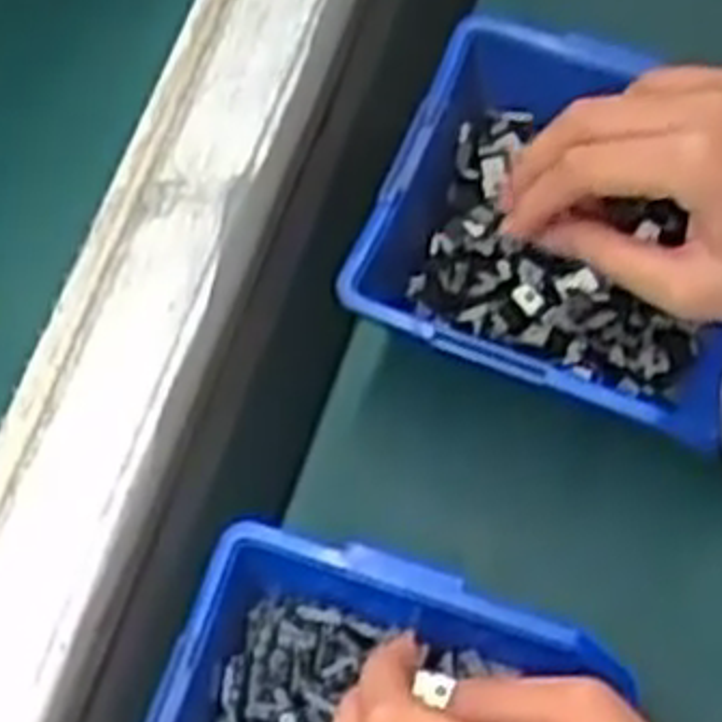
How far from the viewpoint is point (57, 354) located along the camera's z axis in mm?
465

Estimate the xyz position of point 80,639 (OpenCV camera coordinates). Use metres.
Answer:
(-0.075, 0.074, 0.435)

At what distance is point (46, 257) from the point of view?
0.662 metres

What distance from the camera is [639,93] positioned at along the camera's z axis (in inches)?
19.91

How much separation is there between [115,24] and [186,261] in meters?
0.253

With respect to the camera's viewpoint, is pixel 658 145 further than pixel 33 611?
Yes

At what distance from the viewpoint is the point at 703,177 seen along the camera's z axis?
0.488m

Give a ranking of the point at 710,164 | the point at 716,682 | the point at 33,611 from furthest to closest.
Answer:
the point at 716,682 > the point at 710,164 > the point at 33,611

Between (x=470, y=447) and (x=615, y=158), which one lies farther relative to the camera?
(x=470, y=447)

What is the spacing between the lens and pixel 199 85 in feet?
1.600

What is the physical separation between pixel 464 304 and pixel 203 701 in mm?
163

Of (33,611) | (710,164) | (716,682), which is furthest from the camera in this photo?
(716,682)

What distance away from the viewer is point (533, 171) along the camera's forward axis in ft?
1.700

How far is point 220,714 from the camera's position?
502 mm

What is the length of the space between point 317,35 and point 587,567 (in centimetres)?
20.9

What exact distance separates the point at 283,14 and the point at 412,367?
0.448ft

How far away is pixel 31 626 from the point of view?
43.4 centimetres

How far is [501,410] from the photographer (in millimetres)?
567

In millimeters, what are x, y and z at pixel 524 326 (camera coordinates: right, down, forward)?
(58, -12, 559)

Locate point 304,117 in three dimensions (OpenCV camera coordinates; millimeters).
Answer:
(-18, -77, 498)

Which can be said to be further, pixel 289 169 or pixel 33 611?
pixel 289 169

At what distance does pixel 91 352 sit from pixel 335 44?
12.9 cm

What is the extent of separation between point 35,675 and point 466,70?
25.6 centimetres
